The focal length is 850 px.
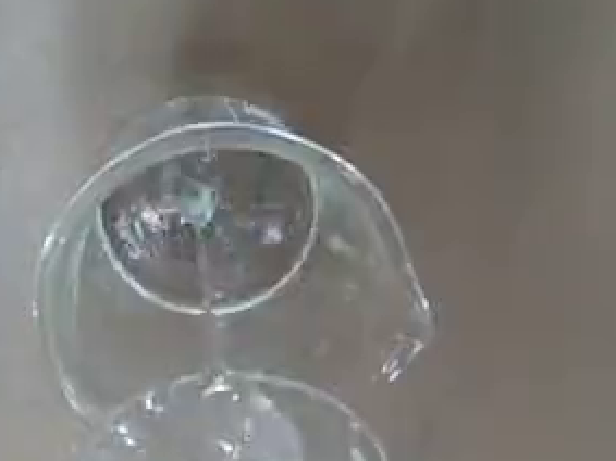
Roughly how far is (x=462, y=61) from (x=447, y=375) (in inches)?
4.20

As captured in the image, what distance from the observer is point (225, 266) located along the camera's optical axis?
0.879 ft

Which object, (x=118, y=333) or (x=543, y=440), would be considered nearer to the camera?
(x=118, y=333)

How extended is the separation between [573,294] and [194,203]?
13.5 centimetres

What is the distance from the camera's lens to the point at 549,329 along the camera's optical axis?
295 mm

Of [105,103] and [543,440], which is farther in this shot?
[543,440]

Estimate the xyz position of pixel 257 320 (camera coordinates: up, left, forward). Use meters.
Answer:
(-0.030, 0.017, 0.276)

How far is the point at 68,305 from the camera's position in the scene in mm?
265

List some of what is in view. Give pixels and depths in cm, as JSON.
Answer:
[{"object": "graduated cylinder", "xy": [223, 268], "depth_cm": 26.8}]

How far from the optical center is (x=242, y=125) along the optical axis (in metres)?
0.258

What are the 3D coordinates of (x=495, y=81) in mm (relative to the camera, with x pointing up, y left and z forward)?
(46, -59, 269)

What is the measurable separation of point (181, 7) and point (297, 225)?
74mm

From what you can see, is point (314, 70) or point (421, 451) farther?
point (421, 451)

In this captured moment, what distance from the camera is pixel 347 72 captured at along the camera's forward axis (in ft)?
0.855

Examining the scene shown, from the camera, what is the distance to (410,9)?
258 mm

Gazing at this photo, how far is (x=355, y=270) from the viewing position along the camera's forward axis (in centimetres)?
27.8

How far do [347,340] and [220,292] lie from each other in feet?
0.153

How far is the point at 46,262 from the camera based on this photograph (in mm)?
259
